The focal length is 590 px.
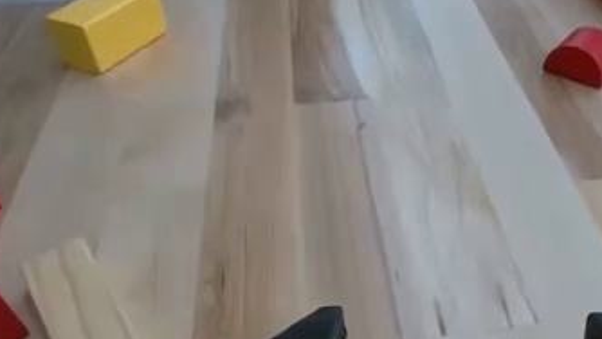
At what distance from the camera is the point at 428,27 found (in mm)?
395

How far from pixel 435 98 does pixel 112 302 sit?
0.199 meters

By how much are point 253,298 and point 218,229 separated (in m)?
0.043

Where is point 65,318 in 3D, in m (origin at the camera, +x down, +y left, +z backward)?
(0.054, 0.082, -0.224)

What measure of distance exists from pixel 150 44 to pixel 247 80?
80 millimetres

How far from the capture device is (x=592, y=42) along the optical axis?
327 millimetres

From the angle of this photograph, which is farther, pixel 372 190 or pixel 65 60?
pixel 65 60

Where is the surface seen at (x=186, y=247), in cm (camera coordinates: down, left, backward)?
(3.4, 4.7, -26.2)

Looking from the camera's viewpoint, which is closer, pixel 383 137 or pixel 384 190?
pixel 384 190

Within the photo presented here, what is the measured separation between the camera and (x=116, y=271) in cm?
25.5

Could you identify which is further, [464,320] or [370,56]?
[370,56]

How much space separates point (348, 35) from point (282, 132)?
10.9cm

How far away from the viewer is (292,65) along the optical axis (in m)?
0.370

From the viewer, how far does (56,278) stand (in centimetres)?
23.9

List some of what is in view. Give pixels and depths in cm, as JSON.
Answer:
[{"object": "tan block", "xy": [92, 330], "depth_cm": 21.8}, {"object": "yellow block", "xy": [109, 22], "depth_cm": 37.2}]

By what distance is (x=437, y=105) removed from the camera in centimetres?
32.6

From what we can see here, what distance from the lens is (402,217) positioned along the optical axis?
261mm

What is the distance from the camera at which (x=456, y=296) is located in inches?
8.78
